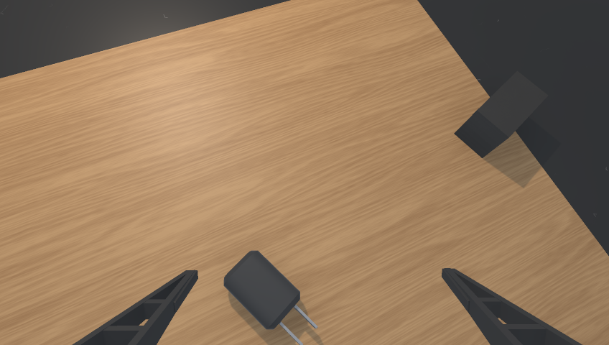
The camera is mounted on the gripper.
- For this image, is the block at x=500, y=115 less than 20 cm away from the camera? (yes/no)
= No.
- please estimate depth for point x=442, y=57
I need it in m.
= 0.326
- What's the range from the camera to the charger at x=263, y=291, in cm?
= 21.6
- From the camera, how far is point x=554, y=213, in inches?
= 10.9
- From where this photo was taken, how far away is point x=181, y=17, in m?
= 0.312
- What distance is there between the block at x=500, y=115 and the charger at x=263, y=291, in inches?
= 8.0
